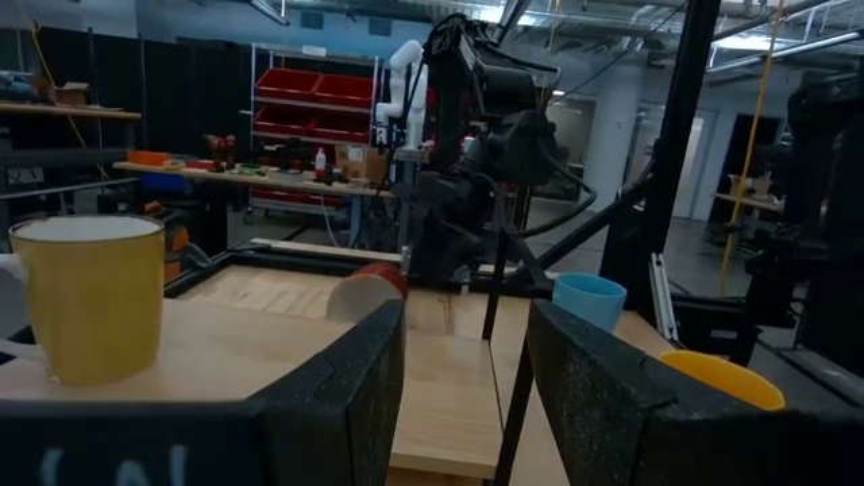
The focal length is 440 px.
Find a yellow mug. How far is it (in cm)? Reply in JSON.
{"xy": [85, 262], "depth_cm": 30.2}
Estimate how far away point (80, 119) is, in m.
3.45
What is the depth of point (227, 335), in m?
0.44
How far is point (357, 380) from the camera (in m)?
0.07
